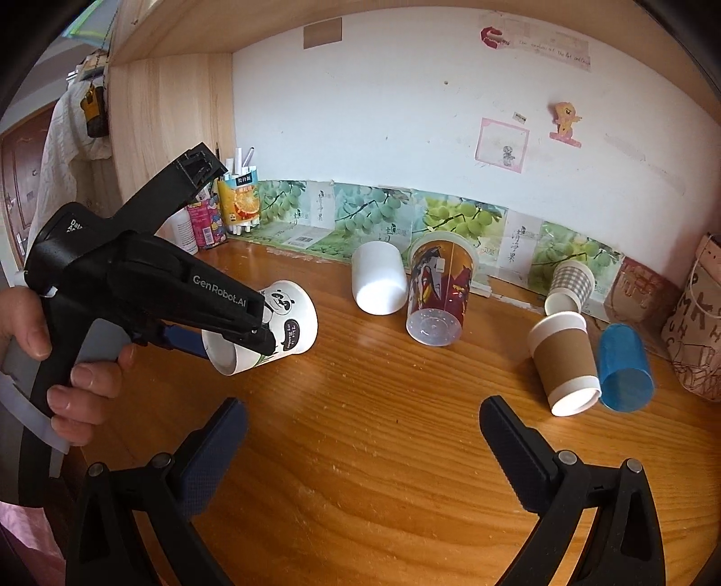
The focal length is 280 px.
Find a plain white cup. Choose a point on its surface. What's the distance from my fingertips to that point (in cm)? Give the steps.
Where the fingertips would meet: at (366, 394), depth ≈ 12.9 cm
Plain white cup: at (379, 273), depth ≈ 29.9 cm
Forward = object depth - fingertip depth = 29.9 - 12.9 = 17.0 cm
Right of the fingertips ≈ 1.5 cm
Down from the fingertips ≈ -8.4 cm
Distance = sqrt(forward^2 + right^2 + down^2) = sqrt(17.0^2 + 1.5^2 + (-8.4)^2) = 19.0 cm
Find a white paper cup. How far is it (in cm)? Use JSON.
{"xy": [572, 286], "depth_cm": 28.7}
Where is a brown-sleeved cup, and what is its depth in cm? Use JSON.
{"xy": [559, 345], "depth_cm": 20.9}
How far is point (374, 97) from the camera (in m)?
0.34
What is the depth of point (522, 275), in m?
0.40
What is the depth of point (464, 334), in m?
0.30
